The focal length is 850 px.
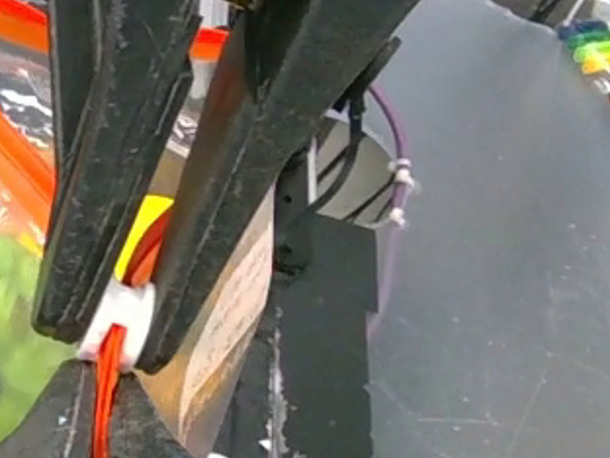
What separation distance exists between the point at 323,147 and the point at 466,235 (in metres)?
0.110

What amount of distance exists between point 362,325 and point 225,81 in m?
0.387

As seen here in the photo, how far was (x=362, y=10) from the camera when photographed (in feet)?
0.392

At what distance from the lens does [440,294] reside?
551 mm

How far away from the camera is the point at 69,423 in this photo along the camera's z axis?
0.111 m

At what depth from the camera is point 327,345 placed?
489 millimetres

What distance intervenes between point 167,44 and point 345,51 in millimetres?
24

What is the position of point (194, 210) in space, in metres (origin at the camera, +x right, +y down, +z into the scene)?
(-0.017, -0.003, 0.127)

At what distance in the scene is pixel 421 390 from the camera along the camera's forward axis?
50.0 cm

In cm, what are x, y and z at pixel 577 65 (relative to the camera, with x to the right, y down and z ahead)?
(21.5, -13.2, 76.8)

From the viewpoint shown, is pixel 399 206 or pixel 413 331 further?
pixel 399 206

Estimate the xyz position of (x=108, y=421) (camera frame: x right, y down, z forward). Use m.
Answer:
(-0.028, 0.028, 0.119)

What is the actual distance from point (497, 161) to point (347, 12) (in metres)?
0.549

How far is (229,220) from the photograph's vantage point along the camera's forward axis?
127 mm

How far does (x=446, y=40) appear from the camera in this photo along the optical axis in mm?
723

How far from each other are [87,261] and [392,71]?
56.7cm

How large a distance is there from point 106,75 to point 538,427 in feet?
1.486

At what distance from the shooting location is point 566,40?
782 millimetres

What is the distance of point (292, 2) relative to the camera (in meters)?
0.121
